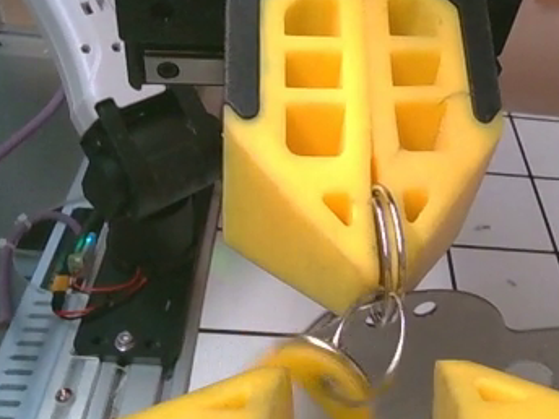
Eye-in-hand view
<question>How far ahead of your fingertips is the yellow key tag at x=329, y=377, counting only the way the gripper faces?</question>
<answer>0.011 m</answer>
